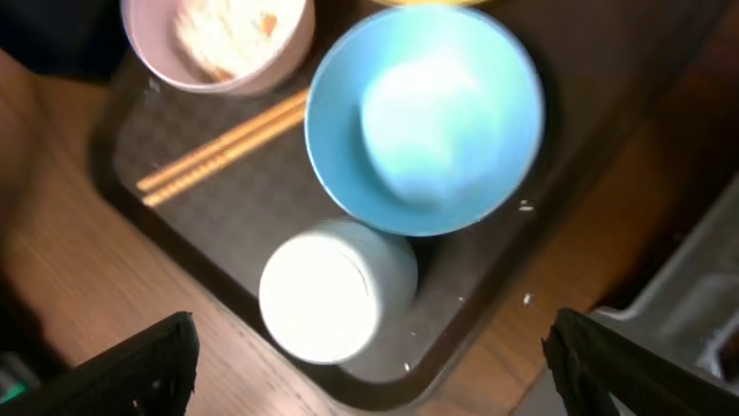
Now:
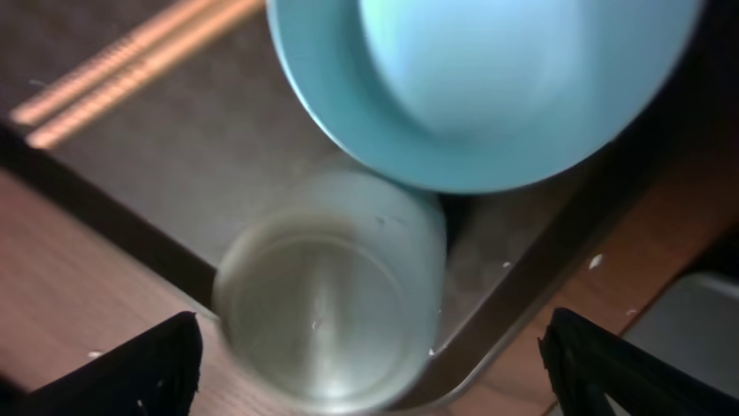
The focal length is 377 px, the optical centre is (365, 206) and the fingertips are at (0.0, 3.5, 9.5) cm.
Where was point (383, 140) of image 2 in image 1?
[367, 204]
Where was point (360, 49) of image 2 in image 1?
[361, 148]
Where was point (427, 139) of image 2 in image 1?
[400, 205]
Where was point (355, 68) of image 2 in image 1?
[355, 160]
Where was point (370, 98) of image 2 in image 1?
[363, 179]
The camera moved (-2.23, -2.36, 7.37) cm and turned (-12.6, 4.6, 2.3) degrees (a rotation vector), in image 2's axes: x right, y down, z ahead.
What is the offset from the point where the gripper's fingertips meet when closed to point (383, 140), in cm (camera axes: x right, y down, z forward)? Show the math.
Same point in image 1: (367, 204)
Lens distortion: small
Without the rotation = (367, 204) rotated by (12.6, -4.6, -2.3) degrees = (334, 120)
Shift in x = 334 - 383 = -49 px
Pixels from centre = 334 - 365 = -31 px
Depth = (focal length × move right - pixels from centre × move ahead) / shift = (377 × (-2.23) - (-31) × 7.37) / (-49) = (-840.71 - (-228.47)) / (-49) = -612.24 / (-49) = 12.5 cm
Right of the camera = (x - centre x) × depth / focal length = (383 - 365) × 12.5 / 377 = 0.6 cm
Down from the camera = (y - centre y) × depth / focal length = (140 - 206) × 12.5 / 377 = -2.2 cm
From the fingertips = (right, down, depth) - fingertips = (0.6, -2.2, 12.5) - (0.0, 3.5, 9.5) = (0.6, -5.7, 3.0) cm
Would the fingertips close on that exact spot? no
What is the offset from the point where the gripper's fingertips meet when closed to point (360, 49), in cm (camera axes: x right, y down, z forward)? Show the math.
Same point in image 1: (361, 148)
Lens distortion: small
Without the rotation = (361, 148) rotated by (12.6, -4.6, -2.3) degrees = (325, 59)
Shift in x = 325 - 360 = -35 px
Pixels from centre = 325 - 365 = -40 px
Depth = (focal length × move right - pixels from centre × move ahead) / shift = (377 × (-2.23) - (-40) × 7.37) / (-35) = (-840.71 - (-294.8)) / (-35) = -545.91 / (-35) = 15.6 cm
Right of the camera = (x - centre x) × depth / focal length = (360 - 365) × 15.6 / 377 = -0.2 cm
Down from the camera = (y - centre y) × depth / focal length = (49 - 206) × 15.6 / 377 = -6.5 cm
From the fingertips = (right, down, depth) - fingertips = (-0.2, -6.5, 15.6) - (0.0, 3.5, 9.5) = (-0.2, -10.0, 6.1) cm
Would the fingertips close on that exact spot? no
